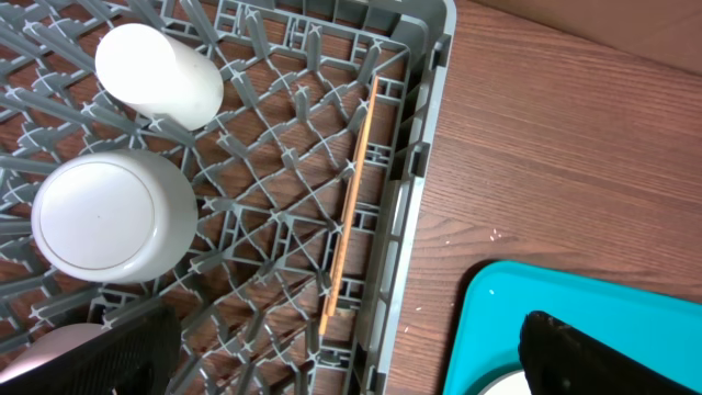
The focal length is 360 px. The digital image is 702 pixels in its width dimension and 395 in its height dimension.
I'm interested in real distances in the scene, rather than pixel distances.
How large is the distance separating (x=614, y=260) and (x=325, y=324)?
1.163 ft

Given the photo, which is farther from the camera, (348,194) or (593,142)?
(593,142)

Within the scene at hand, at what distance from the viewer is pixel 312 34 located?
1.009 ft

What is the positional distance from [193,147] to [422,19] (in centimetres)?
25.2

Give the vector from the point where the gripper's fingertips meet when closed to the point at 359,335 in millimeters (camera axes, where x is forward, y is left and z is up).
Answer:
(257, -8, -102)

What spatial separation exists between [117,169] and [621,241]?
1.748 feet

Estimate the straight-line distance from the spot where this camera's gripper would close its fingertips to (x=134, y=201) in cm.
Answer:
24.0

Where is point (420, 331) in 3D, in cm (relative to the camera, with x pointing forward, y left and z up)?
(39.1, -7.5, -14.7)

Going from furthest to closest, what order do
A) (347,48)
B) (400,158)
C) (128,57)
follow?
1. (347,48)
2. (400,158)
3. (128,57)

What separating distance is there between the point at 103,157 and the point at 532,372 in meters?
0.304

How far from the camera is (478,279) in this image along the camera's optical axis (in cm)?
39.0

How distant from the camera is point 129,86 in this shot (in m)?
0.255

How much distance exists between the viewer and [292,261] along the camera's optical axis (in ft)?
1.195

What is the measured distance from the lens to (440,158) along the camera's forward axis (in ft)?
1.322

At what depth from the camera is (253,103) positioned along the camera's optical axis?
35.1cm

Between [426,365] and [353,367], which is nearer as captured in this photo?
[353,367]

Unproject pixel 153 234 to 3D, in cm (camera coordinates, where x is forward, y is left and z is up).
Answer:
(26.9, 15.1, -2.7)

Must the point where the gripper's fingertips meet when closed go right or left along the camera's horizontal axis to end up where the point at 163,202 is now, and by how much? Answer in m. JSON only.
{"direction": "left", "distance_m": 0.146}

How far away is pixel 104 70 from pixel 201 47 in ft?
0.401

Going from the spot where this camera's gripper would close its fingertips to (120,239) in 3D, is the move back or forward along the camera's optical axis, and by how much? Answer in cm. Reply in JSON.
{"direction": "forward", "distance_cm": 16.9}

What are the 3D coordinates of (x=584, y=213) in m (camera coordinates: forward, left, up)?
(0.422, -0.277, -0.018)

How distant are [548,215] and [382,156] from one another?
8.39 inches

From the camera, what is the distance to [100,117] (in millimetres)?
282

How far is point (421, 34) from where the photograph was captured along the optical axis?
0.348 meters

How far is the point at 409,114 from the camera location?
35.7 centimetres

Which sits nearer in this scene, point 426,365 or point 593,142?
point 426,365

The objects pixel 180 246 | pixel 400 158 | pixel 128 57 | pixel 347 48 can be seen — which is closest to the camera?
pixel 128 57
